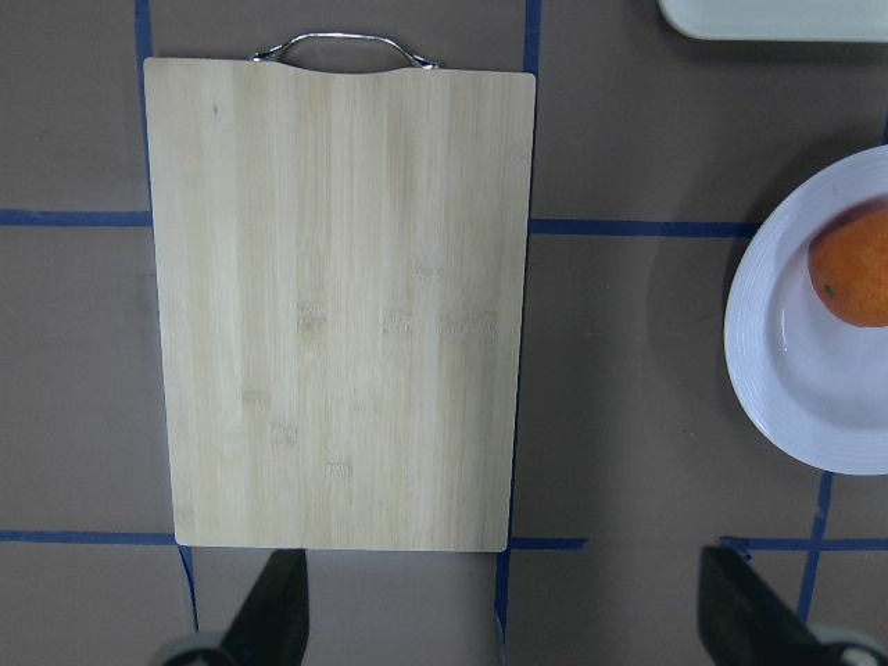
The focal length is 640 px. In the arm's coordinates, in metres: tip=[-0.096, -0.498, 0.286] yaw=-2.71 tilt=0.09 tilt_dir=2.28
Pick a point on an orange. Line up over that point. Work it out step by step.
Orange: at (849, 255)
Spot straight below the gripper: (458, 337)
Error right in the picture ≈ 0.237 m
Error up in the picture ≈ 0.054 m
Picture right, in the arm's axes = (cos(yaw), sin(yaw)) = (cos(-2.71), sin(-2.71)) = (-0.908, -0.418)
Picture up, in the arm's axes = (-sin(yaw), cos(yaw)) = (0.418, -0.908)
Move = error right × picture right + error up × picture up = 0.237 × (-0.908, -0.418) + 0.054 × (0.418, -0.908) = (-0.193, -0.148) m
Goal = tip + move = (-0.096, -0.498) + (-0.193, -0.148) = (-0.289, -0.646) m
Length of the move = √((-0.193)² + (-0.148)²) = 0.243 m
Already lined up (within 0.02 m)? 0.243 ≥ 0.02, so no
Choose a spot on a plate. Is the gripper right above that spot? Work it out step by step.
Plate: at (809, 373)
Spot straight below the gripper: (458, 337)
Error right in the picture ≈ 0.244 m
Error up in the picture ≈ -0.032 m
Picture right, in the arm's axes = (cos(yaw), sin(yaw)) = (cos(-2.71), sin(-2.71)) = (-0.908, -0.418)
Picture up, in the arm's axes = (-sin(yaw), cos(yaw)) = (0.418, -0.908)
Move = error right × picture right + error up × picture up = 0.244 × (-0.908, -0.418) + (-0.032) × (0.418, -0.908) = (-0.235, -0.073) m
Goal = tip + move = (-0.096, -0.498) + (-0.235, -0.073) = (-0.331, -0.571) m
Length of the move = √((-0.235)² + (-0.073)²) = 0.246 m
Lined up (within 0.02 m)? 0.246 ≥ 0.02, so no
